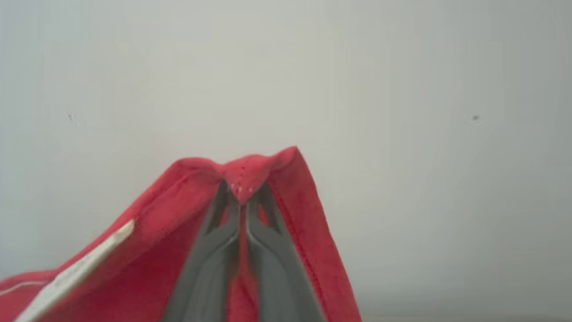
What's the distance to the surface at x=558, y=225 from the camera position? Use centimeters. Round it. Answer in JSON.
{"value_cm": 44}
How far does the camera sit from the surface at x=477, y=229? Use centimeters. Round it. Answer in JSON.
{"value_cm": 45}
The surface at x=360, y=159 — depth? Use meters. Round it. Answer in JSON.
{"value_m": 0.44}
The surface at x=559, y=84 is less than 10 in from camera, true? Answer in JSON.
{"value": false}
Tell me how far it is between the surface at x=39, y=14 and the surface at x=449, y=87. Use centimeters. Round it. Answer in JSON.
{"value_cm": 56}
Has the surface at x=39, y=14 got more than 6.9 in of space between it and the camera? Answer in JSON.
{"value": true}
